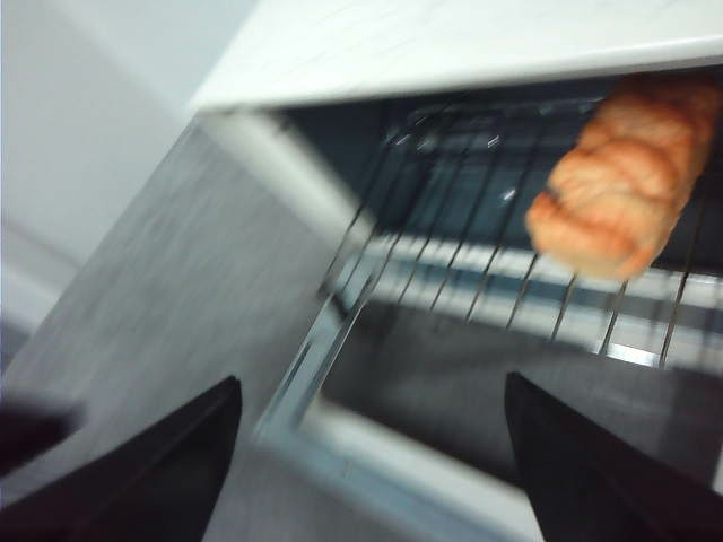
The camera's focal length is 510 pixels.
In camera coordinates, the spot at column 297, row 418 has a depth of 15.4 in.
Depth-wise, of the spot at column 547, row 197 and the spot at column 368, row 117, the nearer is the spot at column 547, row 197.
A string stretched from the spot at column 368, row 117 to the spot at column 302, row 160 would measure 2.8 in.
